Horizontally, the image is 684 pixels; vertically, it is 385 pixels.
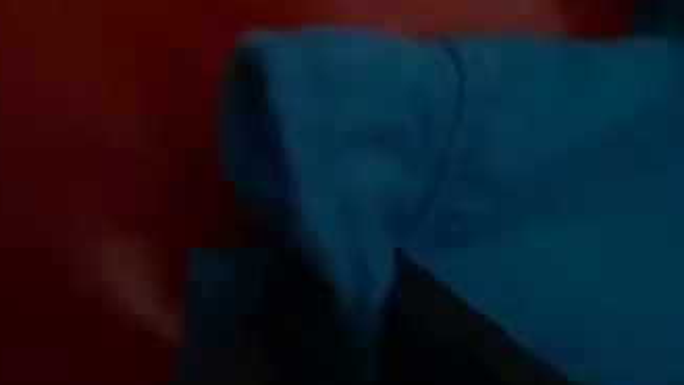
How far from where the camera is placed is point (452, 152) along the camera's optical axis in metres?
0.105

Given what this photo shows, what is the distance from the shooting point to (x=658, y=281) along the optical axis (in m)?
0.116

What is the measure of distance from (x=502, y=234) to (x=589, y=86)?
0.028m

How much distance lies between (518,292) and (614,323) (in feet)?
0.056

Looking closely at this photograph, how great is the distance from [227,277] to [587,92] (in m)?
0.066

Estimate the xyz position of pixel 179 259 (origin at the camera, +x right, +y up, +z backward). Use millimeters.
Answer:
(-25, -10, -102)

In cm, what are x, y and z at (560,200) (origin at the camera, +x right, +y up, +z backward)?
(3.6, -0.1, -11.4)

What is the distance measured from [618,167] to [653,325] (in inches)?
1.05

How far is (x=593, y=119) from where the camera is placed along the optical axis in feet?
0.370

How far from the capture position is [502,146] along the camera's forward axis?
10.8cm

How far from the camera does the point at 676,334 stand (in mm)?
115

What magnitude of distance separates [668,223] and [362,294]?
0.062 metres

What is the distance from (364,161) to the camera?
10.1cm

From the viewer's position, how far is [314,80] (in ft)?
0.320

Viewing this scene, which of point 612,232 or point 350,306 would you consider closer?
point 350,306

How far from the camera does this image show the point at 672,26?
120 mm

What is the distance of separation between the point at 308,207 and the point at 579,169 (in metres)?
0.048

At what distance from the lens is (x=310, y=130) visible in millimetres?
96

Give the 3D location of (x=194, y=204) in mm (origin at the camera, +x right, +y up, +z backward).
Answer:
(-23, -2, -103)
